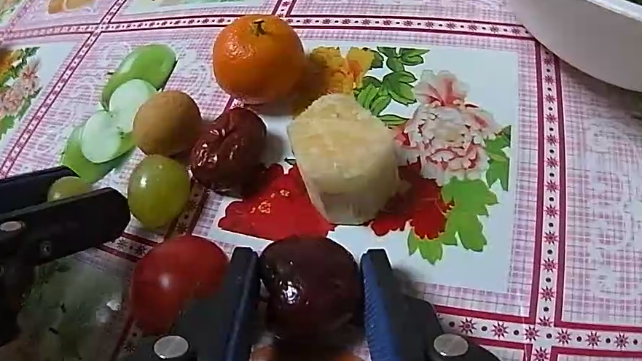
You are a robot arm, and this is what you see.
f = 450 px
If the robot picked up the white bowl seen at 636,47, it would carry it to the tangerine seen at 259,57 by moving it to the left in the frame.
Horizontal move in the image needed to bring the tomato seen at 183,268 to the white bowl seen at 636,47: right.
The vertical direction in the picture that takes the tomato seen at 183,268 to the tangerine seen at 259,57 is up.
the depth move for the tangerine seen at 259,57 to reach the white bowl seen at 636,47, relative to the camera, is closer
Vertical direction of the tomato seen at 183,268 from the white bowl seen at 636,47 in the frame: down
